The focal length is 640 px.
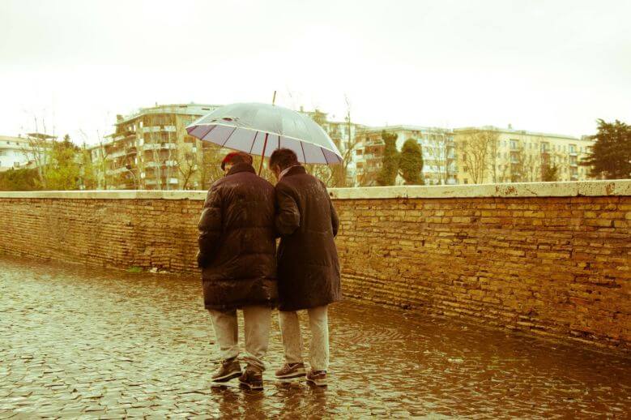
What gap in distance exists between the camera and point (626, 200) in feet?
21.1

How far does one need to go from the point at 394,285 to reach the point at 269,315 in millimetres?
4461

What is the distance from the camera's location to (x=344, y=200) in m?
10.2

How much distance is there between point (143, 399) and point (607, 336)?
468 centimetres

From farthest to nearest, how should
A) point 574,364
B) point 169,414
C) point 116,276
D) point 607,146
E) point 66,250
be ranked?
point 607,146 → point 66,250 → point 116,276 → point 574,364 → point 169,414

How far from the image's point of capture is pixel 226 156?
18.3ft

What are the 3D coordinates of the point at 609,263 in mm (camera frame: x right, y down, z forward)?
(3041, 549, 6605)

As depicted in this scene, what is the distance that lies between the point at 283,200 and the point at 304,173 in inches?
14.3

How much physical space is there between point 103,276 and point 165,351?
7.48m

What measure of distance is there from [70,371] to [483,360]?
3.93 meters

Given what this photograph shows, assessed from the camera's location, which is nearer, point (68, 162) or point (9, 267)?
point (9, 267)

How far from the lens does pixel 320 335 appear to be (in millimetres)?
5316

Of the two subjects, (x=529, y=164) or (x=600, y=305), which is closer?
(x=600, y=305)

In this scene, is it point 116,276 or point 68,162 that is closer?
point 116,276

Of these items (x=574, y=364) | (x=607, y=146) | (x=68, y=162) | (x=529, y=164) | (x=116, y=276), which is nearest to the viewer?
(x=574, y=364)

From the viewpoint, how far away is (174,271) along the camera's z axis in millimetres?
13812

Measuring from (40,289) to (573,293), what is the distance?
29.6ft

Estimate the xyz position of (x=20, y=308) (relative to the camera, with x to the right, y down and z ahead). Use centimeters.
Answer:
(-435, 145, 942)

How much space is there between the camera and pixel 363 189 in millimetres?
9891

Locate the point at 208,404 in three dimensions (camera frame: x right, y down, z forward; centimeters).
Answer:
(-80, 146, 480)

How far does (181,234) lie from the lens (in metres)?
13.6

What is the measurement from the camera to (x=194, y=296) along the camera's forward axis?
10.6m

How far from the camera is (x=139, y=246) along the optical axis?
14367mm
